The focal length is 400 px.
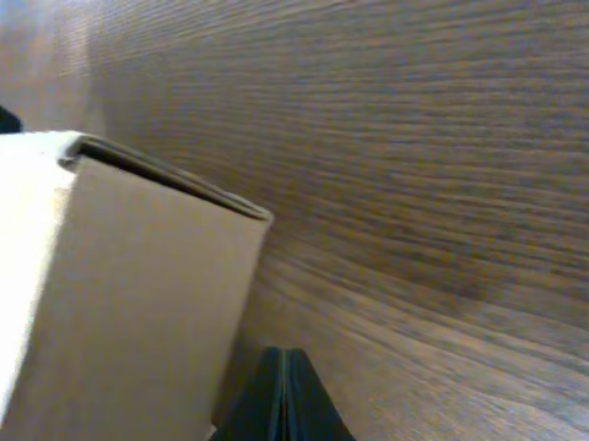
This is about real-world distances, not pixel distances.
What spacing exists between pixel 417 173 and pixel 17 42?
1.573 feet

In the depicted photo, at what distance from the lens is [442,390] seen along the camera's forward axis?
11.6 centimetres

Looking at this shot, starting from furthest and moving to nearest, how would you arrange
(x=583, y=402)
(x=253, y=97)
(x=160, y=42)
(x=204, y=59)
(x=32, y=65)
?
1. (x=32, y=65)
2. (x=160, y=42)
3. (x=204, y=59)
4. (x=253, y=97)
5. (x=583, y=402)

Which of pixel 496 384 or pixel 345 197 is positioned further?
pixel 345 197

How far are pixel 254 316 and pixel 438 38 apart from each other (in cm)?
12.6

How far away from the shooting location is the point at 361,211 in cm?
12.9

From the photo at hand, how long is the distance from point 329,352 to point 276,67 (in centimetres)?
10.7

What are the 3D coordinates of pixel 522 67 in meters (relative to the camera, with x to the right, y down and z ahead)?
(0.053, -0.035, 0.093)

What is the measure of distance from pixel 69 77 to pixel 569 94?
33.8 cm

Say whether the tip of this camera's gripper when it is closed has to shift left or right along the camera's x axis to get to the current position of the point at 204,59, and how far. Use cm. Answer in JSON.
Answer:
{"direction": "left", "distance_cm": 3.9}

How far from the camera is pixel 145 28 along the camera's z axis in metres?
0.215

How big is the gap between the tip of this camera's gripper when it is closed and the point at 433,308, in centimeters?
4.7

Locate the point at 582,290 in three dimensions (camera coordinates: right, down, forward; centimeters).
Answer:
(6.4, 1.6, 8.9)

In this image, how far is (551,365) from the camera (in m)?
0.095

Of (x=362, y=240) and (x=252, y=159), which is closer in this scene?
(x=362, y=240)

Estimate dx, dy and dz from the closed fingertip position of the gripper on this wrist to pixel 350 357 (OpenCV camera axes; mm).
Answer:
(22, 13, 43)

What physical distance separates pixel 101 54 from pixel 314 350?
23.7cm

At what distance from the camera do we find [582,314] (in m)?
0.090

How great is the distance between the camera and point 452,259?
109 mm

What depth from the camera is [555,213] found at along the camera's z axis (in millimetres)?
91

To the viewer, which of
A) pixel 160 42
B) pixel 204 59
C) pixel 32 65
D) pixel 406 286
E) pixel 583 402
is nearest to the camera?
pixel 583 402

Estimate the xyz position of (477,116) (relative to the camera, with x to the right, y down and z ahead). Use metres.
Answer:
(0.046, -0.026, 0.101)

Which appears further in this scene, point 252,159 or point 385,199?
point 252,159

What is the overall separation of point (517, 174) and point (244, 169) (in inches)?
4.06

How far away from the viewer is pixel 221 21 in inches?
6.60

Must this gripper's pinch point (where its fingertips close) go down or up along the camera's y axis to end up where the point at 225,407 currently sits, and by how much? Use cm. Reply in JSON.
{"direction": "down", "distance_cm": 5.9}

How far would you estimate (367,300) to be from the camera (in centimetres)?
13.1
